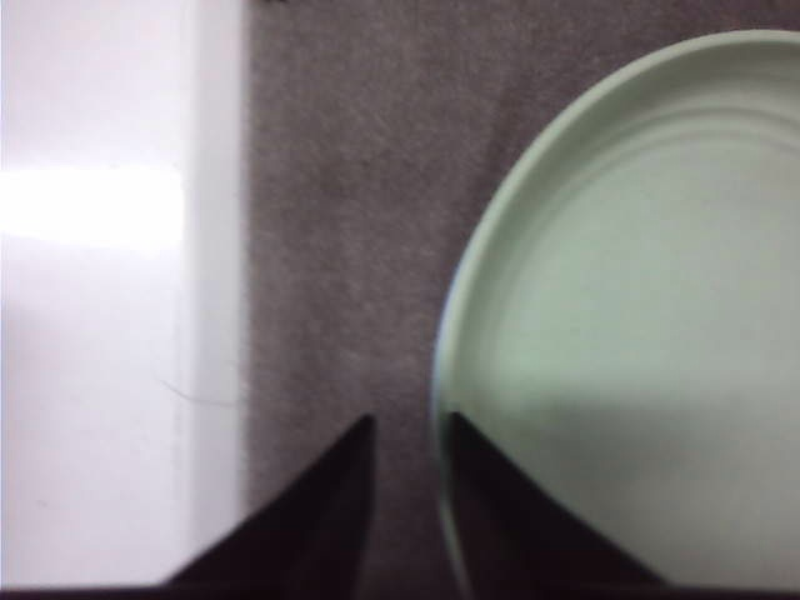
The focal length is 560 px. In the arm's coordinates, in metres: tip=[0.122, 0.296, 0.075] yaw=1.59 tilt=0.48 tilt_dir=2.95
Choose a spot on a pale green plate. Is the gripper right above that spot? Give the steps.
Pale green plate: pixel (620, 334)
Going straight down, the gripper lands at: (393, 409)
Offset right in the picture ≈ 0.069 m
Offset up in the picture ≈ 0.025 m
Picture right, in the arm's axes = (cos(yaw), sin(yaw)) = (cos(1.59), sin(1.59)) = (-0.019, 1.000)
Picture up, in the arm's axes = (-sin(yaw), cos(yaw)) = (-1.000, -0.019)
Move = offset right × picture right + offset up × picture up = 0.069 × (-0.019, 1.000) + 0.025 × (-1.000, -0.019) = (-0.026, 0.069) m
Target = tip + move = (0.122, 0.296) + (-0.026, 0.069) = (0.096, 0.365) m
Distance to move = √((-0.026)² + 0.069²) = 0.074 m
Lined up (within 0.02 m)? 0.074 ≥ 0.02, so no
